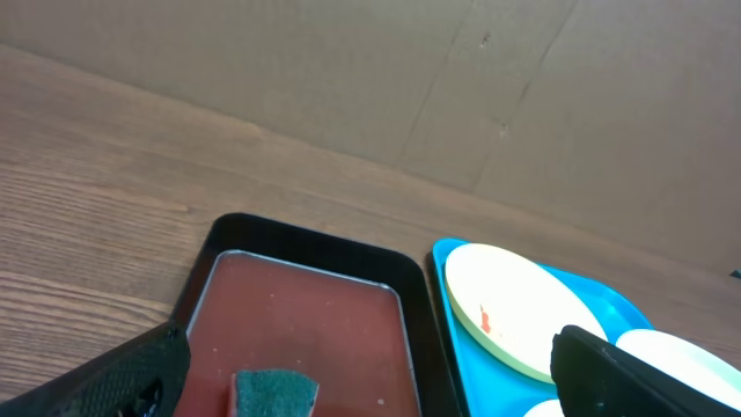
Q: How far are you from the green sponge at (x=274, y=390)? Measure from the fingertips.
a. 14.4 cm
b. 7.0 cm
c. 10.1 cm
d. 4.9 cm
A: a. 14.4 cm
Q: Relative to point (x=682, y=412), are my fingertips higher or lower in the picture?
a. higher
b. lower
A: a. higher
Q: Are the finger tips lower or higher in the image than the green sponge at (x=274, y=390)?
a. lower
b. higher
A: b. higher
